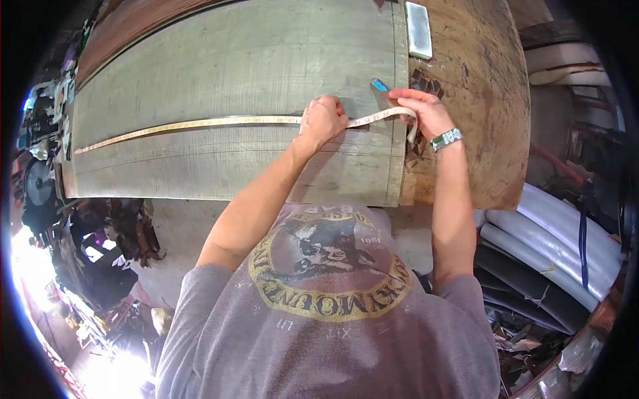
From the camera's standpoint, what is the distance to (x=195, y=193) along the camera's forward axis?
1.573 feet

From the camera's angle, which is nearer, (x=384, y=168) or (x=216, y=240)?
(x=216, y=240)

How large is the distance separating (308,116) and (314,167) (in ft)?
0.44

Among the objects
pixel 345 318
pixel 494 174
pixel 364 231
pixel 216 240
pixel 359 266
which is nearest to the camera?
pixel 345 318

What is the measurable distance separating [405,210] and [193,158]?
56.59 inches

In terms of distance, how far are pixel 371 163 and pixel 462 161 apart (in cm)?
21.4

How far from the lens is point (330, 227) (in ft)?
1.03

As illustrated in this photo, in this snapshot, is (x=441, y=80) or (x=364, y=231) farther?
(x=441, y=80)

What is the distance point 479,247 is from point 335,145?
2050mm

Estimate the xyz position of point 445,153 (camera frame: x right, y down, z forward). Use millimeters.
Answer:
(217, -95, 304)

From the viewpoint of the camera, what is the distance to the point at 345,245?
271 millimetres

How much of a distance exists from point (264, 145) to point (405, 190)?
36.5 cm

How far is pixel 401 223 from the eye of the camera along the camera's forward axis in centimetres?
151.6

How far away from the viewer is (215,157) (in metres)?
0.45

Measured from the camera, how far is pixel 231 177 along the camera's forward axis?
46.6 centimetres

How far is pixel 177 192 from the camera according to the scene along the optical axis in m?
0.48

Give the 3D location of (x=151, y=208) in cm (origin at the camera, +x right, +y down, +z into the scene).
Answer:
(-150.4, 0.8, 133.6)

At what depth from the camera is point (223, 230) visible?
0.861 ft

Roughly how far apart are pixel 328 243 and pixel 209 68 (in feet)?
1.64

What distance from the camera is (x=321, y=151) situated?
1.467 feet

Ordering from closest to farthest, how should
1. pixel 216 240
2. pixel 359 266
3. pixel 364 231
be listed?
pixel 359 266 < pixel 216 240 < pixel 364 231

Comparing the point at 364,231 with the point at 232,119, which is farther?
the point at 232,119

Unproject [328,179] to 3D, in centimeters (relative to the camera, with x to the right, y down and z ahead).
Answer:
(1.4, -6.4, 47.0)
